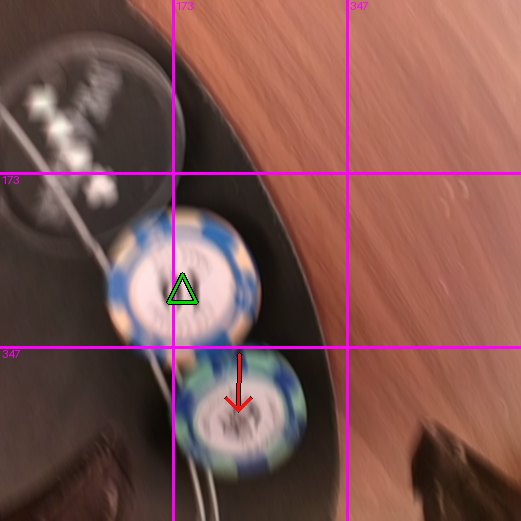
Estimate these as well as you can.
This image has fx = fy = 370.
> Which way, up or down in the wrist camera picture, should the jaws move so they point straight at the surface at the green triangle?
up
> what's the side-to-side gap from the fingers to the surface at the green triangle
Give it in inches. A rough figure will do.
left 1 in
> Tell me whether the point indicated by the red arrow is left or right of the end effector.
left
